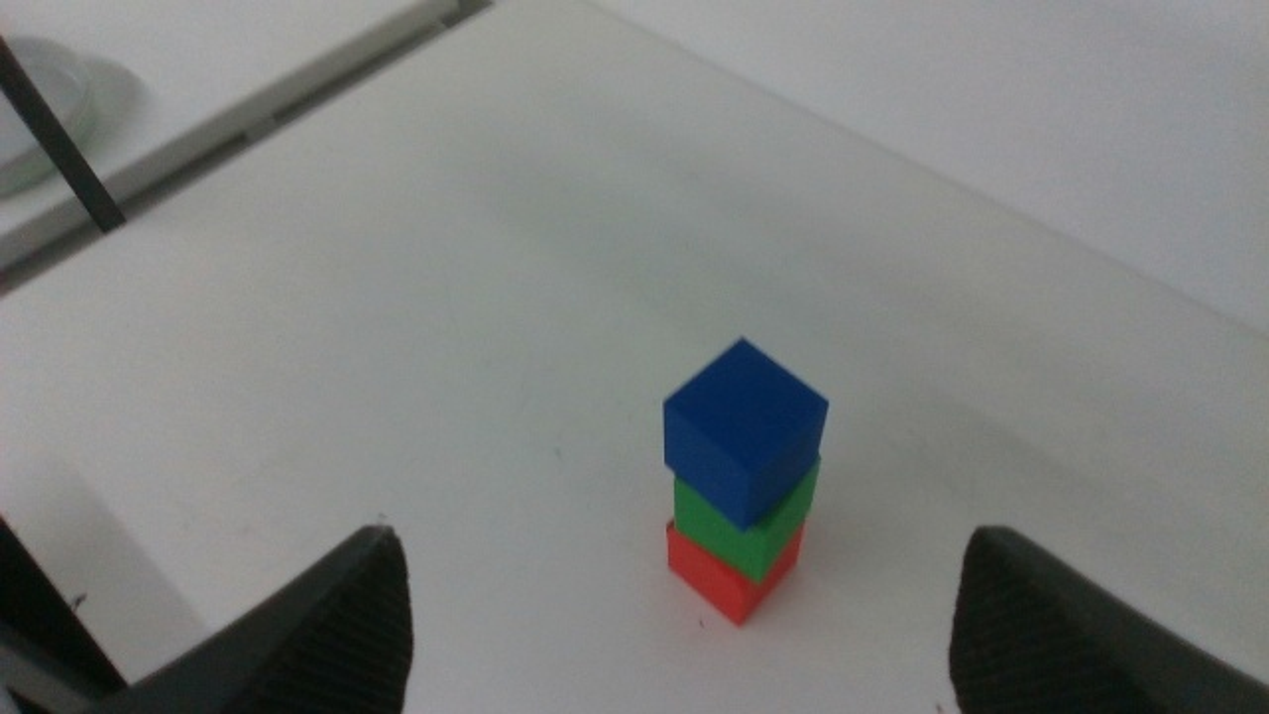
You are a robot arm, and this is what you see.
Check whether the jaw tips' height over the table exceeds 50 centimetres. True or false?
false
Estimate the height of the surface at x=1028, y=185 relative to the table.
2.7 centimetres
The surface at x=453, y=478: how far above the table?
0.0 centimetres
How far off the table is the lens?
45.9 centimetres
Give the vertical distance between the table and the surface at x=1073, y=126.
8.2 centimetres
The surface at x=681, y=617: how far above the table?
0.0 centimetres
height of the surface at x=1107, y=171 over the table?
6.5 centimetres
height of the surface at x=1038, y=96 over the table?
9.2 centimetres
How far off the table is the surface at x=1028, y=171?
3.8 centimetres
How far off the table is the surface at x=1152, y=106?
11.6 centimetres
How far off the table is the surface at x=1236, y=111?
13.4 centimetres
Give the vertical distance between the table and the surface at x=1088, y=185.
4.8 centimetres
